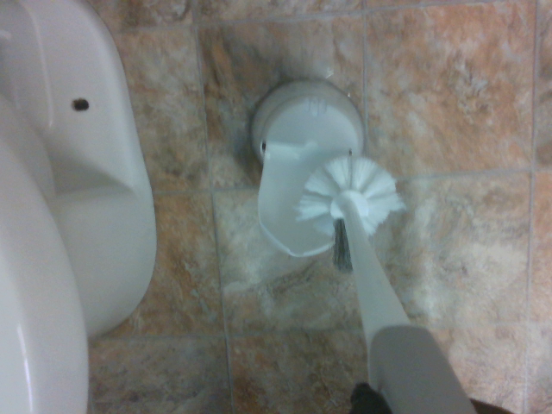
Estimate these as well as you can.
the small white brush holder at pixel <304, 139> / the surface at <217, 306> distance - 31 centimeters
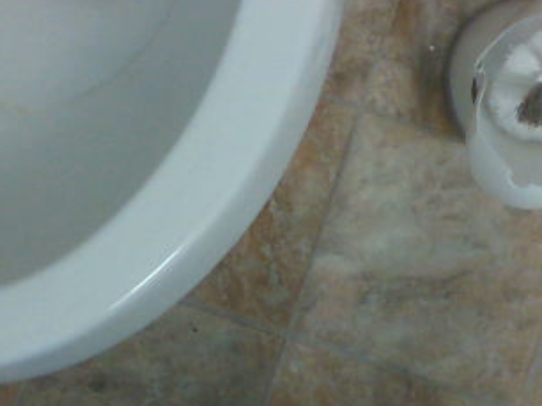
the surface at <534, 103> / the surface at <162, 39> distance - 27 centimeters
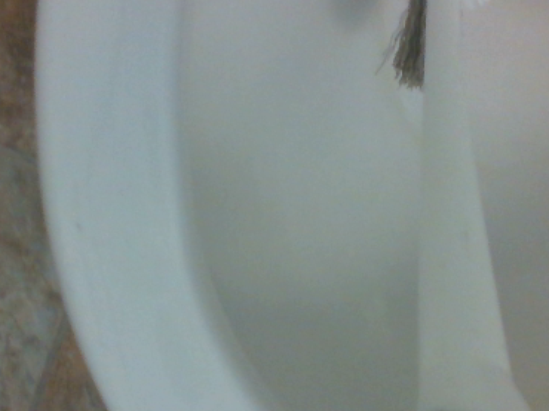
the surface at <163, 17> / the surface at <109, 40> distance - 2 centimeters
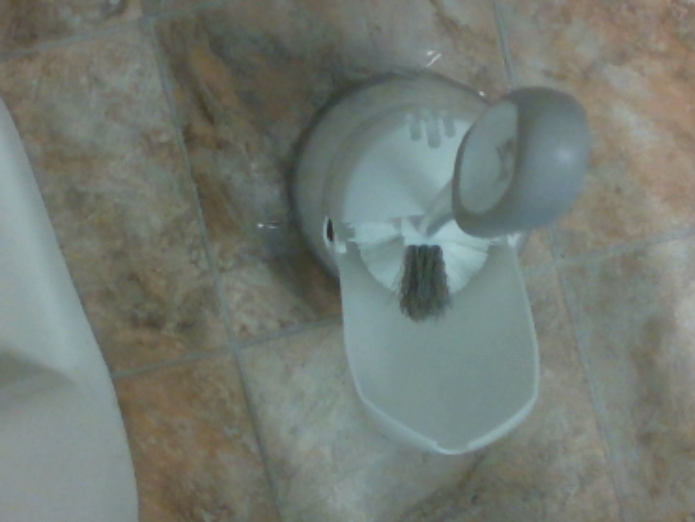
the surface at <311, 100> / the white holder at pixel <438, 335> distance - 18 centimeters
